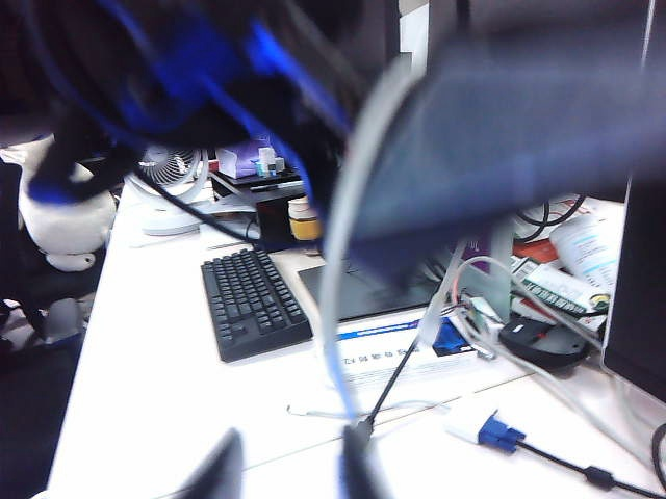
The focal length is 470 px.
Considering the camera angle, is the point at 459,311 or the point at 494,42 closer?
the point at 494,42

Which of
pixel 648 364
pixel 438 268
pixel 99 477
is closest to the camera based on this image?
pixel 648 364

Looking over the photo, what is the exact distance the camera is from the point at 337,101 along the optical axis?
106 mm

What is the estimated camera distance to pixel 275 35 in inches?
3.68

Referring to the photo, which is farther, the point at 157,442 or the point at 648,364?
the point at 157,442

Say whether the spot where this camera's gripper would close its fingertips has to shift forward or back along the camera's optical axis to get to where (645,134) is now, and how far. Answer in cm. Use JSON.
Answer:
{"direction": "back", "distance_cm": 3.4}

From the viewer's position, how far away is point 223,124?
10.3 cm

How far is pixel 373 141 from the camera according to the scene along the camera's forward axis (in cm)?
9.8

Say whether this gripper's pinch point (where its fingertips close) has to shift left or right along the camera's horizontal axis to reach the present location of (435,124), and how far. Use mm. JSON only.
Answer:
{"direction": "right", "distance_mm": 27}

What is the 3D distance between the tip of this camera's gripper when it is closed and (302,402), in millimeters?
503

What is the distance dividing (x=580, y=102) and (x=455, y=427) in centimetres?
49.1

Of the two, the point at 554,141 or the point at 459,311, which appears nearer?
the point at 554,141

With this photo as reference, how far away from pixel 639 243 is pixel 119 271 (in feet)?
3.28

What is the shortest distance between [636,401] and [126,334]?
714mm

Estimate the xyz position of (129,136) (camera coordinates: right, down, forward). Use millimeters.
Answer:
(-44, -24, 101)

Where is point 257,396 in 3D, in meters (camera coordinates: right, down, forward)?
(-0.102, 0.186, 0.593)

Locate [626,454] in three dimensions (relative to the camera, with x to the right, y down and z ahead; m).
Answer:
(0.282, 0.203, 0.464)

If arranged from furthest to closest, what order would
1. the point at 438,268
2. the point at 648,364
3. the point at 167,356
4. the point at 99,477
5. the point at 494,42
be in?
the point at 438,268 → the point at 167,356 → the point at 99,477 → the point at 648,364 → the point at 494,42

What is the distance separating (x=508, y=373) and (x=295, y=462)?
0.29m

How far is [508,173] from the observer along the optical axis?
2.80 inches

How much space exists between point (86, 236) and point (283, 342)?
1.28 m

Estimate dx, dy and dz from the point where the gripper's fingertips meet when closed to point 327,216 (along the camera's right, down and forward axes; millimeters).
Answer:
(6, -44, 14)

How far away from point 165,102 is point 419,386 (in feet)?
1.80

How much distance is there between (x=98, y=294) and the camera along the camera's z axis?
92.6 centimetres

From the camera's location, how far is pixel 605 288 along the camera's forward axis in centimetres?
63.5

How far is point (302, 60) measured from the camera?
9.9 centimetres

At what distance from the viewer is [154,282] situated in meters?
0.96
